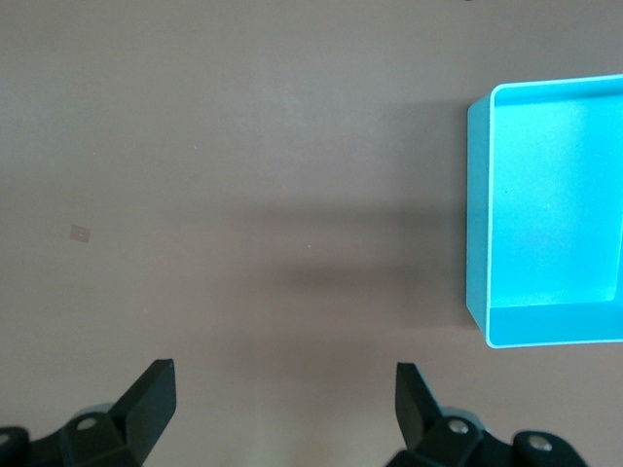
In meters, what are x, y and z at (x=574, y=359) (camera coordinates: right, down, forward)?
(0.408, 0.195, 0.583)

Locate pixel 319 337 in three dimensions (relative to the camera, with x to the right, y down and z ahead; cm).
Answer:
(0.9, 16.0, 59.2)

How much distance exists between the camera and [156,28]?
51.1 cm

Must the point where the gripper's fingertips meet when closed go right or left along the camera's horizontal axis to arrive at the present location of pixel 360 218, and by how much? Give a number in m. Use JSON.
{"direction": "right", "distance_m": 0.079}

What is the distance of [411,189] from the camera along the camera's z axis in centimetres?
54.2

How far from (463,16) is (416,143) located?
174 mm

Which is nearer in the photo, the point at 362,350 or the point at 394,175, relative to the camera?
the point at 394,175

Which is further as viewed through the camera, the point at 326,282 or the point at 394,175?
the point at 326,282

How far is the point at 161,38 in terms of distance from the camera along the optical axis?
514mm

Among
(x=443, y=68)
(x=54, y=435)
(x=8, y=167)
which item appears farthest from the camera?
(x=8, y=167)

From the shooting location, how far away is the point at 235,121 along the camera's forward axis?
532mm

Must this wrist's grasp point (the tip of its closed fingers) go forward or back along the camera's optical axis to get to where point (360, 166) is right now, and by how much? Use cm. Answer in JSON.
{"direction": "forward", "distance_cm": 37.4}

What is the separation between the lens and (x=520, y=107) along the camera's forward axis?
513mm

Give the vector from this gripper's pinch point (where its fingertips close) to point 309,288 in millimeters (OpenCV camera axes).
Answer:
(3, 22, 413)

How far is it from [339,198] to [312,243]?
3.03 inches

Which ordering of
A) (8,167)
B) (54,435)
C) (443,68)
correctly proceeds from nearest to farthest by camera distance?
1. (54,435)
2. (443,68)
3. (8,167)

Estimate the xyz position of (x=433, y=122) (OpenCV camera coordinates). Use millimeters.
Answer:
(166, -157, 522)

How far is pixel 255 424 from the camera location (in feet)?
2.056

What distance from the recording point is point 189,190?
1.816 feet

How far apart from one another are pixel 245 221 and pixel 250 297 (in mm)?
119

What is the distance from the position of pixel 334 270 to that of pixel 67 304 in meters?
0.428

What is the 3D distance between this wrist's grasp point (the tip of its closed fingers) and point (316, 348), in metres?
0.449

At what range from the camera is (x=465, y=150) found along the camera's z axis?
528 millimetres

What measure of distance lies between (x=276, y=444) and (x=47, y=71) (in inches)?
26.49

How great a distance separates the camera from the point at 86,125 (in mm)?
540

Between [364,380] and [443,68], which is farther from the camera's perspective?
[364,380]

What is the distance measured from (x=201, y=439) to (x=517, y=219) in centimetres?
61.8
